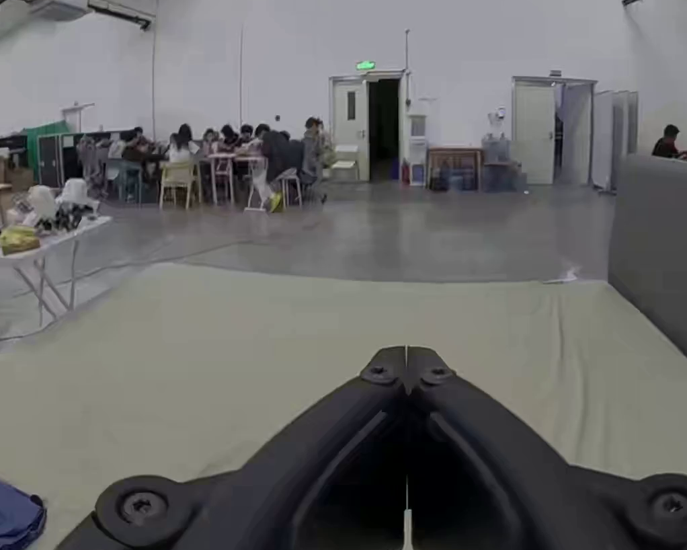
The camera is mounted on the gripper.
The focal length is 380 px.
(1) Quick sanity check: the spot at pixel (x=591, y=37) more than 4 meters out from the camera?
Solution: yes
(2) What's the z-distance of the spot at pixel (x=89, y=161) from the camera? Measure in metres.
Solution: It's roughly 5.80 meters from the lens.
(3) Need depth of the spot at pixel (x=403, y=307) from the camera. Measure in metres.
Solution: Around 1.29 meters.
